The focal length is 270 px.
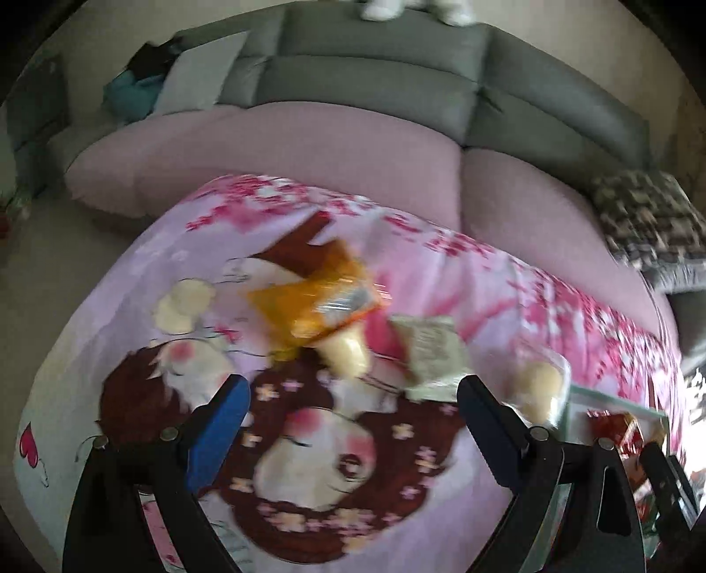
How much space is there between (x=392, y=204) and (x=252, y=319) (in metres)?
0.27

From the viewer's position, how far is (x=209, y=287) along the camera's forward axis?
23.3 cm

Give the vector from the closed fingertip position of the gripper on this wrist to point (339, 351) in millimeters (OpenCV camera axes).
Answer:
(-9, 0, 64)

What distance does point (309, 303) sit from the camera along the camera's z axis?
19.0 centimetres

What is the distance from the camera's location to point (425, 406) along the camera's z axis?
0.20 metres

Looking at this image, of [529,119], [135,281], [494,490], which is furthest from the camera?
[529,119]

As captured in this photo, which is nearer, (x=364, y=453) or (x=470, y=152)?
(x=364, y=453)

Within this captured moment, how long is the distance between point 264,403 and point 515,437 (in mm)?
175

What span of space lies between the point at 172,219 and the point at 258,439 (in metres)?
0.29

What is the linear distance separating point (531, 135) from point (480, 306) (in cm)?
77.1

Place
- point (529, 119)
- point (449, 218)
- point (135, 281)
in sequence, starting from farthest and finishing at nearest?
point (529, 119), point (449, 218), point (135, 281)

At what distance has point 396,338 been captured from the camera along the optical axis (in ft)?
0.77

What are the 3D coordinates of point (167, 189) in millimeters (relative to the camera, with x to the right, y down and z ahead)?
(-418, -258, 471)

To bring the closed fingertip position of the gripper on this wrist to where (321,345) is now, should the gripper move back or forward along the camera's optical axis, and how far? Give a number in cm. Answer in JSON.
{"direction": "forward", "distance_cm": 6.2}

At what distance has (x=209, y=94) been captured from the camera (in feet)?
2.31

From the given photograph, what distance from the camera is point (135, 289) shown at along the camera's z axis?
22.2cm

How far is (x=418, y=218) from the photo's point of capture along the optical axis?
0.35 m

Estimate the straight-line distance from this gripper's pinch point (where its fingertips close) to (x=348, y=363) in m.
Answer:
0.07

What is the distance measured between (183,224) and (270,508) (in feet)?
1.06

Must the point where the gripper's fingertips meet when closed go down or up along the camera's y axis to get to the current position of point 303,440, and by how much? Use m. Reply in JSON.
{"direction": "down", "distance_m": 0.066}

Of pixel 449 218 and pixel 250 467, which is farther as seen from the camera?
pixel 449 218

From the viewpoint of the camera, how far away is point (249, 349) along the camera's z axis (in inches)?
8.21

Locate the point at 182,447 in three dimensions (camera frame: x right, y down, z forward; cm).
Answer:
(-5.1, 4.3, 6.1)

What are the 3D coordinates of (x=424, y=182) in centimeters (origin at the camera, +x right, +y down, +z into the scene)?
(13.2, -22.0, 44.7)

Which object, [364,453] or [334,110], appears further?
[334,110]

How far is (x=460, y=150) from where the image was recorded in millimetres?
703

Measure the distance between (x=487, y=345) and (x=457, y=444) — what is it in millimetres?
103
